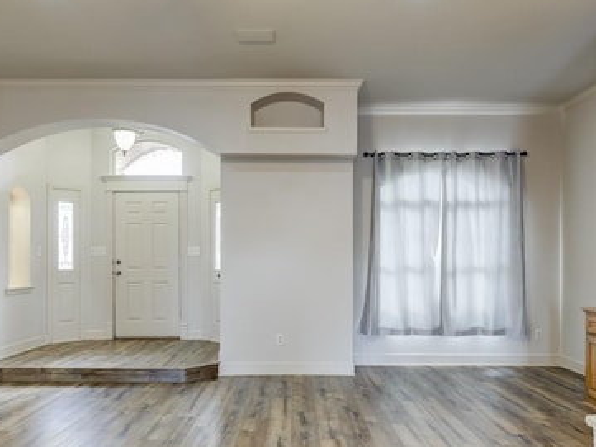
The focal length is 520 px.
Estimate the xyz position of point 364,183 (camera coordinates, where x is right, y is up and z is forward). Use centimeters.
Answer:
(76, 44, 597)

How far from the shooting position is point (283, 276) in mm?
5276

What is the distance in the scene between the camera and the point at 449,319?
566 cm

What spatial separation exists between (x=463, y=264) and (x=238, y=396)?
291cm

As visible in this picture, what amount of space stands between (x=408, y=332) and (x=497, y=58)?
2.88 m

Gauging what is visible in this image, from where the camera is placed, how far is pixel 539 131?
19.8 feet

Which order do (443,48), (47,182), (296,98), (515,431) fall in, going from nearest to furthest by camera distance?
(515,431), (443,48), (296,98), (47,182)

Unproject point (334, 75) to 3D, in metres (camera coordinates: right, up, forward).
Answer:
(0.35, 1.40, 5.04)

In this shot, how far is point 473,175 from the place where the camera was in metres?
5.85

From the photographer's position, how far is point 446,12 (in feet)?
12.4

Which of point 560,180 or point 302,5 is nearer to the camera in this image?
point 302,5

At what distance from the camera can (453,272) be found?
5716mm

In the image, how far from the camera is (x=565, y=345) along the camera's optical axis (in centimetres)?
569

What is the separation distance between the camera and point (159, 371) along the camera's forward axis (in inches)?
195

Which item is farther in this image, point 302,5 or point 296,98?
point 296,98

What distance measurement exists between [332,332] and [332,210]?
4.12 ft

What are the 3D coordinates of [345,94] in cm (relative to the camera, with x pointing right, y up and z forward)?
(47, 126, 522)

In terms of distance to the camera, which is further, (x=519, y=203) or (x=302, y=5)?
(x=519, y=203)

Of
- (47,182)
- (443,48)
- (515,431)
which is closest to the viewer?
(515,431)

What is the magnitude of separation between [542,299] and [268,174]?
3.42 meters

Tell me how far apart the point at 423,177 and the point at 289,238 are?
5.66 feet

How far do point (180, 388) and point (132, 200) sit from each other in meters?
3.43

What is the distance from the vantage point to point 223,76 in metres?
5.07
